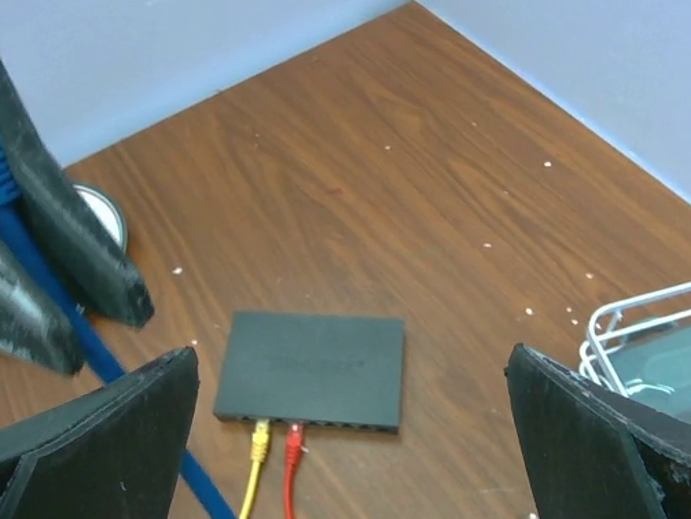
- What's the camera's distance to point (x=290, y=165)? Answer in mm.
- 639 mm.
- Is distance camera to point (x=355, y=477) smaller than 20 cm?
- No.
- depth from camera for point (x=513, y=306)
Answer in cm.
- 51.6 cm.
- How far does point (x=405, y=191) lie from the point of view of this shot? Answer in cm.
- 60.4 cm.
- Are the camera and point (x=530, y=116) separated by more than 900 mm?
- No.
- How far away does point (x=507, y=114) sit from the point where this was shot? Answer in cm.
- 66.0 cm.
